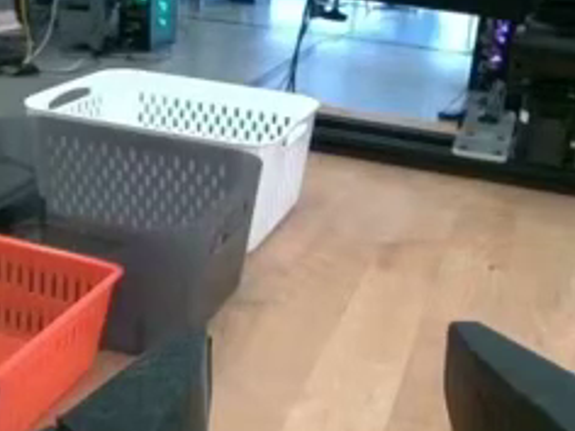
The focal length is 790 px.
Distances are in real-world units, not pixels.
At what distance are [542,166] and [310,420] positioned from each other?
17.24 inches

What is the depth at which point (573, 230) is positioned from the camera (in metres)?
0.649

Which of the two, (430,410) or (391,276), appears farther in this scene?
(391,276)

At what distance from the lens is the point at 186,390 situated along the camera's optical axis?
85 millimetres

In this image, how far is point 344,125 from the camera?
2.705 ft

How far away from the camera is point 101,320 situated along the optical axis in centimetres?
39.8

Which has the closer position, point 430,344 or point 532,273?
point 430,344

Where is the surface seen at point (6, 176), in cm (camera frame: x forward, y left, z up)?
(54.4, 19.8, 2.7)

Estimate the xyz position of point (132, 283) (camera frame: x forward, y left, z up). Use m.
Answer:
(0.414, 0.082, -0.036)

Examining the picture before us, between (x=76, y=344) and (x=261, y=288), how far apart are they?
0.165 meters

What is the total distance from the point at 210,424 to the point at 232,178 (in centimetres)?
18.4

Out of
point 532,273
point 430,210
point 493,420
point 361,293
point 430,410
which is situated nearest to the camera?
point 493,420

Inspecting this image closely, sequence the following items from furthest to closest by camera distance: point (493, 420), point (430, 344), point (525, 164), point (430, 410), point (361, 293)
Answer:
point (525, 164) > point (361, 293) > point (430, 344) > point (430, 410) > point (493, 420)

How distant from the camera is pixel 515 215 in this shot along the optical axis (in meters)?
0.674

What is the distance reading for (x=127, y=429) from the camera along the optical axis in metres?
0.073

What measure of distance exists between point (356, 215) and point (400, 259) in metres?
0.084

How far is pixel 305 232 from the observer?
0.607m

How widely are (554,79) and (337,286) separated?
0.326 m

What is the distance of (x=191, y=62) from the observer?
4.346 m

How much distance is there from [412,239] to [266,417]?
25.5 centimetres

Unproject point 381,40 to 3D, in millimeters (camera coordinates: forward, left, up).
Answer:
(5075, -593, 1119)

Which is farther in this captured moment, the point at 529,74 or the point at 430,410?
the point at 529,74

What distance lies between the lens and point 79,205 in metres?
0.568
